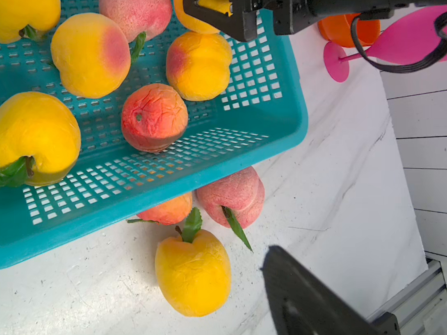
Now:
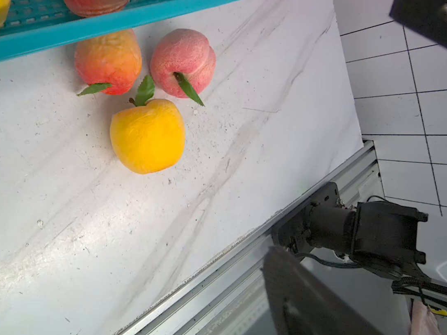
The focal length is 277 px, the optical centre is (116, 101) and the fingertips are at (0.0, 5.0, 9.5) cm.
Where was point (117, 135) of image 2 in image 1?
[163, 273]
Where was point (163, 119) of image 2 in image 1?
[210, 266]
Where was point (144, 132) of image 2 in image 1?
[191, 279]
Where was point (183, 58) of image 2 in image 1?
[232, 196]
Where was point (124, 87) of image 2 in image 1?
[173, 222]
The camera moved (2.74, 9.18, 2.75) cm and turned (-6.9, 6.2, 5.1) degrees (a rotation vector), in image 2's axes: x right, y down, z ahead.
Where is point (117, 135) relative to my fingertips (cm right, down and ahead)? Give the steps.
Same point in image 1: (163, 273)
Lens distortion: small, but non-square pixels can throw off triangulation
Estimated depth ≈ 27.0 cm
Right of the camera ≈ 0.1 cm
Down from the camera ≈ 3.1 cm
From the fingertips = (right, down, depth) − fingertips = (0.1, 3.1, 27.0) − (0.0, 5.0, 9.5) = (0.1, -1.9, 17.5) cm
Between the fingers? no
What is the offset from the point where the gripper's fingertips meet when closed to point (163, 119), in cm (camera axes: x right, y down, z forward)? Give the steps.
Same point in image 1: (210, 266)
Lens distortion: small, but non-square pixels can throw off triangulation
Estimated depth ≈ 26.3 cm
Right of the camera = (x − centre x) × depth ÷ focal length = (163 − 116) × 26.3 ÷ 277 = 4.5 cm
Down from the camera = (y − centre y) × depth ÷ focal length = (119 − 101) × 26.3 ÷ 277 = 1.7 cm
From the fingertips = (right, down, depth) − fingertips = (4.5, 1.7, 26.3) − (0.0, 5.0, 9.5) = (4.5, -3.3, 16.8) cm
Between the fingers? no
